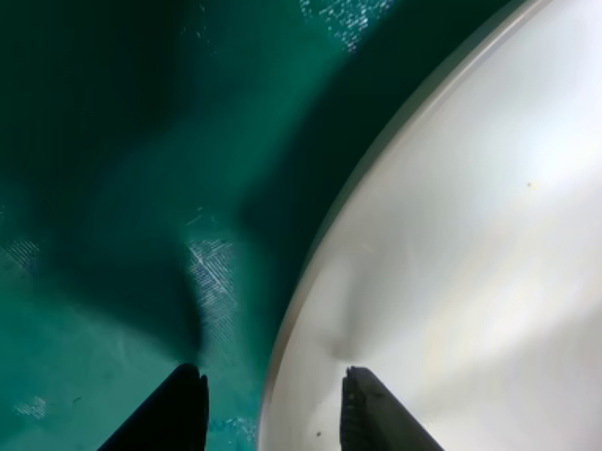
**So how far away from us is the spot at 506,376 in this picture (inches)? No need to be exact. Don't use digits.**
Four inches

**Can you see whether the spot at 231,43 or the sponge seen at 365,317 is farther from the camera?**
Sponge not found

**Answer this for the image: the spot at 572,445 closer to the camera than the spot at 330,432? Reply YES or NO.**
NO

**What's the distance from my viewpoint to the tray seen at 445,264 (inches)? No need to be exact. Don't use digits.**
Four inches

